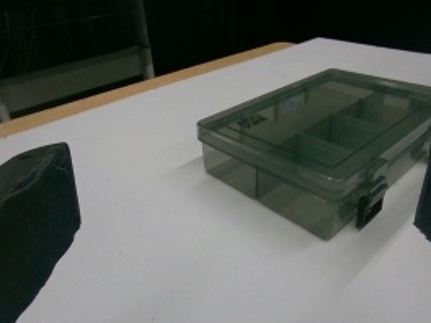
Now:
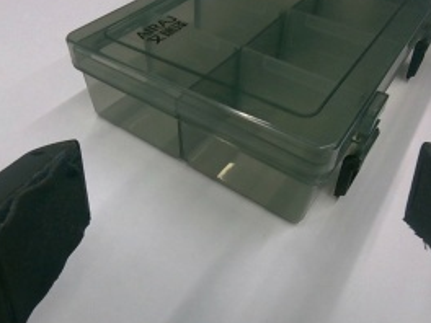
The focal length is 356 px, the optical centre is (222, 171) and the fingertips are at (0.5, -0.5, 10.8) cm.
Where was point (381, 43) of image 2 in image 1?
[390, 132]
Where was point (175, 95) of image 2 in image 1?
[256, 155]
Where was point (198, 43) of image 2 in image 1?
[273, 129]
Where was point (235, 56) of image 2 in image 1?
[296, 137]
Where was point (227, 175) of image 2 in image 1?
[286, 209]
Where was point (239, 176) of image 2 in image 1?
[294, 210]
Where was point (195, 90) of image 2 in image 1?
[269, 152]
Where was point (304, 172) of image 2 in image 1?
[328, 196]
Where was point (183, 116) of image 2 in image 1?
[258, 166]
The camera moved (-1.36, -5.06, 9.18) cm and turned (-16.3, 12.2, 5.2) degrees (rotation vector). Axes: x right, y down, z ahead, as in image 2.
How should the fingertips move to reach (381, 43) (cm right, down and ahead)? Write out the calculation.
Match in image 1: (390, 132)
Lens distortion: small
With the camera's turn undone = (390, 132) rotated by (16.3, -12.2, -5.2) degrees = (305, 18)
Parallax in x = 305 - 381 = -76 px
Pixels from centre = 305 - 222 = 83 px
Depth = (focal length × move right - pixels from centre × move ahead) / parallax = (356 × (-1.36) - 83 × 9.18) / (-76) = (-484.16 - 761.94) / (-76) = -1246.1 / (-76) = 16.4 cm
Right of the camera = (x - centre x) × depth / focal length = (381 - 222) × 16.4 / 356 = 7.3 cm
Down from the camera = (y - centre y) × depth / focal length = (43 - 171) × 16.4 / 356 = -5.9 cm
Offset = (right, down, depth) - fingertips = (7.3, -5.9, 16.4) - (0.5, -0.5, 10.8) = (6.8, -5.4, 5.6) cm
Would closing now pinch that exact spot? no
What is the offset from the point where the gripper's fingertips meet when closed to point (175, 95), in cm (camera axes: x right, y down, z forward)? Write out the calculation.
Match in image 1: (256, 155)
Lens distortion: small
With the camera's turn undone = (256, 155) rotated by (16.3, -12.2, -5.2) degrees = (173, 49)
Parallax in y = 49 - 95 = -46 px
Pixels from centre = 49 - 171 = -122 px
Depth = (focal length × move down - pixels from centre × move ahead) / parallax = (356 × (-5.06) - (-122) × 9.18) / (-46) = (-1801.36 - (-1119.96)) / (-46) = -681.4 / (-46) = 14.8 cm
Right of the camera = (x - centre x) × depth / focal length = (175 - 222) × 14.8 / 356 = -2.0 cm
Down from the camera = (y - centre y) × depth / focal length = (95 - 171) × 14.8 / 356 = -3.2 cm
Offset = (right, down, depth) - fingertips = (-2.0, -3.2, 14.8) - (0.5, -0.5, 10.8) = (-2.5, -2.7, 4.0) cm
Would closing now pinch that exact spot? no
